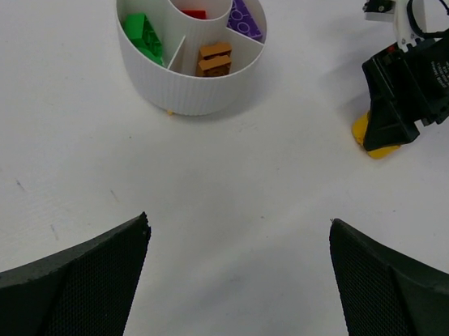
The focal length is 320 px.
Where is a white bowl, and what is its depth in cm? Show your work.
Pixel: (171, 86)
Endpoints: (121, 52), (262, 52)
Span in pixels = 262 - 121 = 141 px
Actual span: about 13.7 cm
Depth = focal length * actual span / span in pixels = 320 * 13.7 / 141 = 31.1 cm
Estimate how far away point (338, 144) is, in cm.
42.6
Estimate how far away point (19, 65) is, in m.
0.341
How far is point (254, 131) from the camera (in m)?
0.396
